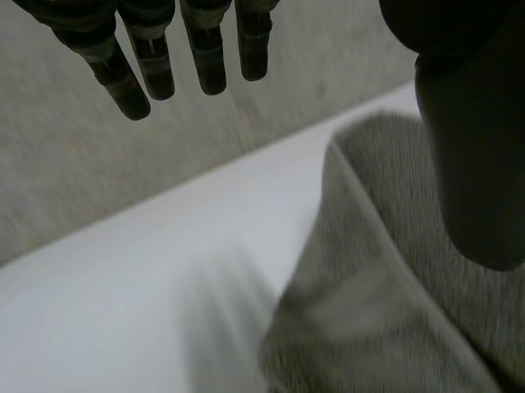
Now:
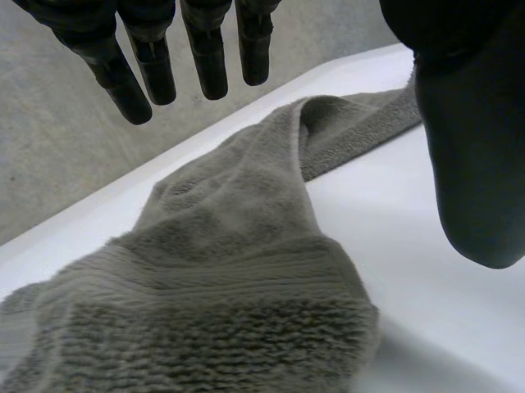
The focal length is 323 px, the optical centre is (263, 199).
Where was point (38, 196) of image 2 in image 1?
[157, 168]
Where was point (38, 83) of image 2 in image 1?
[177, 55]
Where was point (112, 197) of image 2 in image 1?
[233, 188]
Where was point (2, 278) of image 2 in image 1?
[134, 258]
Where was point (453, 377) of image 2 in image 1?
out of view
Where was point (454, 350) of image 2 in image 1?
out of view
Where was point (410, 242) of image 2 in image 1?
out of view
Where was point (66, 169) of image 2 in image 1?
[186, 145]
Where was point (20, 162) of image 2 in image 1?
[148, 134]
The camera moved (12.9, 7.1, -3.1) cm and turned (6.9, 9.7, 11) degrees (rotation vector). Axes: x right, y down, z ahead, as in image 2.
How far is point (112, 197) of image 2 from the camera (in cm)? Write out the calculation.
In image 1: (233, 188)
Lens distortion: small
With the camera's turn undone = (233, 188) rotated by (-6.9, -9.7, -11) degrees = (179, 239)
Parallax in x = 179 - 112 = 67 px
Pixels from centre = 179 - 263 = -84 px
Depth = (focal length × move right - pixels from centre × move ahead) / parallax = (323 × 12.9 - (-84) × (-3.1)) / 67 = (4166.7 - 260.4) / 67 = 3906.3 / 67 = 58.3 cm
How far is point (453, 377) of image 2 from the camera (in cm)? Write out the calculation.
In image 1: out of view, so can't triangulate
Depth ≈ 11.7 cm
